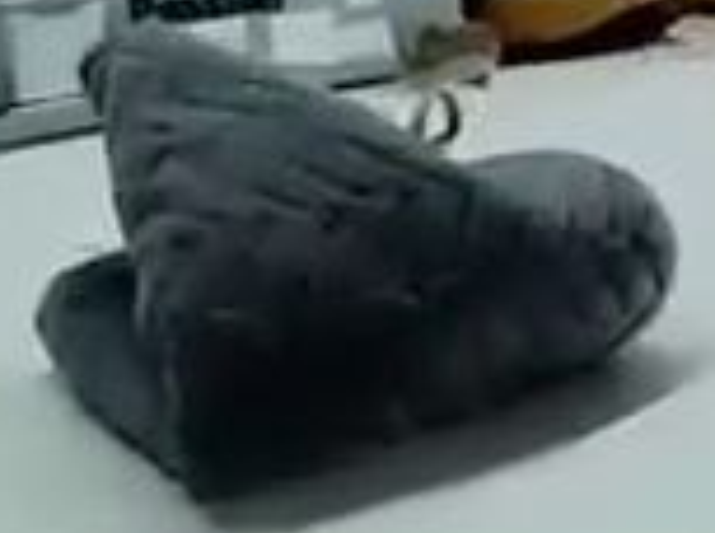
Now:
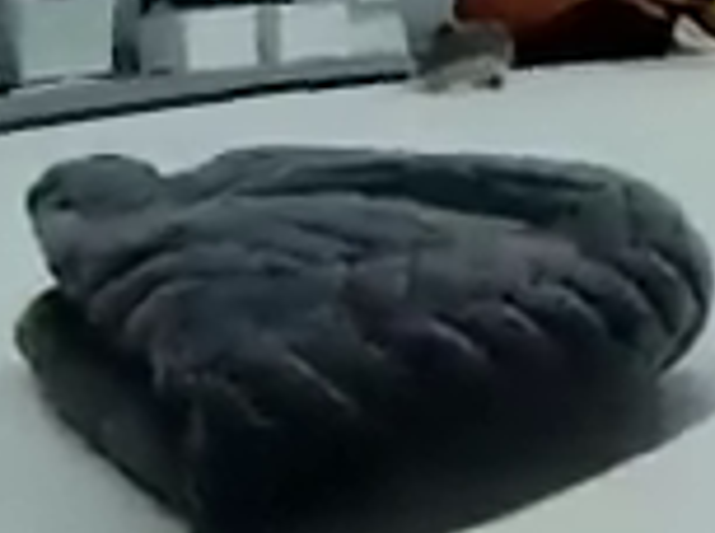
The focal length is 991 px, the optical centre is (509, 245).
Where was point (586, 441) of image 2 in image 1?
[555, 402]
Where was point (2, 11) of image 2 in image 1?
out of view
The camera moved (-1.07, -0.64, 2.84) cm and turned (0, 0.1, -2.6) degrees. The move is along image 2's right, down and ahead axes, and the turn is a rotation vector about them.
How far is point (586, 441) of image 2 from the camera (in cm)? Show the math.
Same point in image 1: (555, 402)
Lens distortion: small
With the camera's turn undone = (555, 402) rotated by (0, -0.1, 2.6) degrees = (546, 404)
Shift in x = 546 - 586 = -40 px
Pixels from centre = 546 - 509 = 37 px
Depth = (focal length * move right - pixels from centre * move ahead) / shift = (991 * (-1.07) - 37 * 2.84) / (-40) = (-1060.37 - 105.08) / (-40) = -1165.45 / (-40) = 29.1 cm
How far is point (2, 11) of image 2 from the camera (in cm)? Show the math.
Same point in image 1: out of view, so can't triangulate
Depth ~ 232.7 cm
